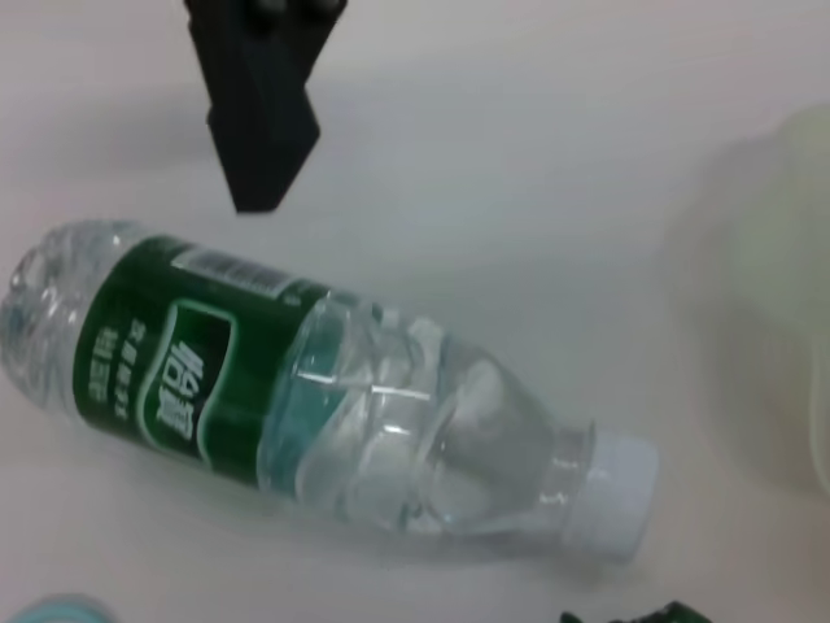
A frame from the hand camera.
A gripper closing on the white cap needs an opening of about 1.7 cm.
The actual length of the white cap is close to 3.2 cm.
In this image, the depth of the bottle at pixel (324, 399) is roughly 19.7 cm.
